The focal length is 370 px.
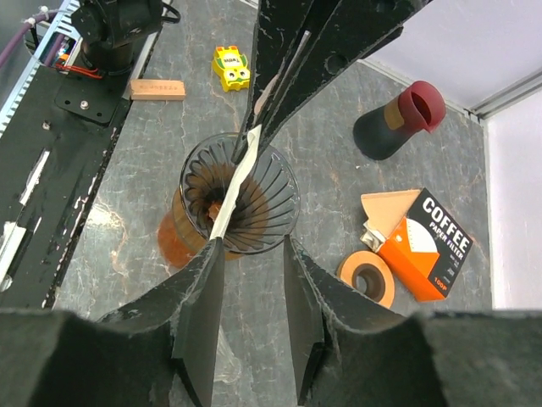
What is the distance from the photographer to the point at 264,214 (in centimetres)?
35.2

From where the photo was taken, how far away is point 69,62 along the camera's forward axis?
1.560 feet

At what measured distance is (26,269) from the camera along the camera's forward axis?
39.4 centimetres

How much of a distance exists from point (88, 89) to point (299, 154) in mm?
321

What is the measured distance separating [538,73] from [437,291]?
0.53 meters

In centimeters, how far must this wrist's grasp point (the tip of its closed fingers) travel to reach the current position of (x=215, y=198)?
23.0

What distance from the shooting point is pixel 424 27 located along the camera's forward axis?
72.6 centimetres

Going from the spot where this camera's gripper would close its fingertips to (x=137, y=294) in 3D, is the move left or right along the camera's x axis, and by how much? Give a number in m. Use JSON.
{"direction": "left", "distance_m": 0.154}

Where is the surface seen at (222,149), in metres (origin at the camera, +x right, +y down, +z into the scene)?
(-0.044, -0.048, 0.326)

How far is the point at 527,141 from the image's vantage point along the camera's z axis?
0.77m

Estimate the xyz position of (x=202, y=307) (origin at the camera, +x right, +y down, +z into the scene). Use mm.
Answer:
(-15, 23, 82)

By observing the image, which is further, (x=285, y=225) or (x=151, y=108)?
(x=151, y=108)

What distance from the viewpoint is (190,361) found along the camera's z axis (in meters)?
0.07

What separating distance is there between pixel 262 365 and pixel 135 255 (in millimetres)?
216

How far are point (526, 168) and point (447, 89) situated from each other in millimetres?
244

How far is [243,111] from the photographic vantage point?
0.57 metres

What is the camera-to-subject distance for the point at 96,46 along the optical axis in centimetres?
43.6

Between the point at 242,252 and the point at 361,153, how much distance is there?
42.4cm

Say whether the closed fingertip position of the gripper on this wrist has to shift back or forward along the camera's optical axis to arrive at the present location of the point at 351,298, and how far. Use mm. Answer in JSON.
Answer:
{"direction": "back", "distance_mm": 63}

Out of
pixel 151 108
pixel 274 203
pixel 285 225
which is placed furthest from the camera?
pixel 151 108

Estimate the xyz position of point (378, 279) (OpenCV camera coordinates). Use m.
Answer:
(0.163, 0.116, 0.564)

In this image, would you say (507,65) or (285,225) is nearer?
(285,225)

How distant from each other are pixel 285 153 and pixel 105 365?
0.56 metres

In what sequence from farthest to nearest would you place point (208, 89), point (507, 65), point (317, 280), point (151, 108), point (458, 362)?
1. point (507, 65)
2. point (208, 89)
3. point (151, 108)
4. point (317, 280)
5. point (458, 362)

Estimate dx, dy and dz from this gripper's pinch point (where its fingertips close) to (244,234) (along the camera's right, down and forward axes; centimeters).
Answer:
(-1.8, 1.2, 19.3)

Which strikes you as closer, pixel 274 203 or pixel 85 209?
pixel 274 203

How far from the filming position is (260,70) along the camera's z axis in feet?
0.51
